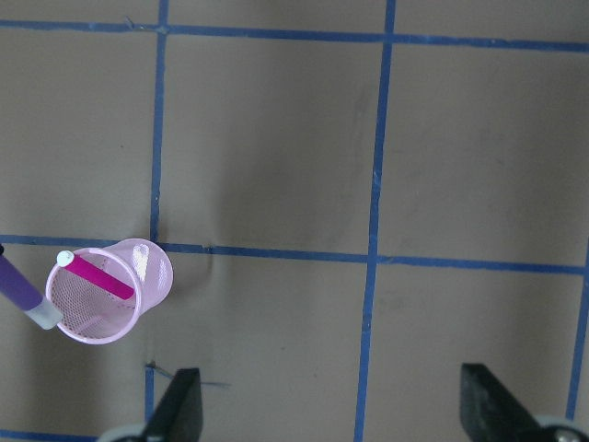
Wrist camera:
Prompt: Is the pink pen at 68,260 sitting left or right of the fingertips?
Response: Left, judging by the image.

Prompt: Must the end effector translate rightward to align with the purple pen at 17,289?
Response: no

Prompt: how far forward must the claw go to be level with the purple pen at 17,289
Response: That'd be 14.0 centimeters.

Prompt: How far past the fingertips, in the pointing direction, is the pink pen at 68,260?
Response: Something like 21.0 centimeters.

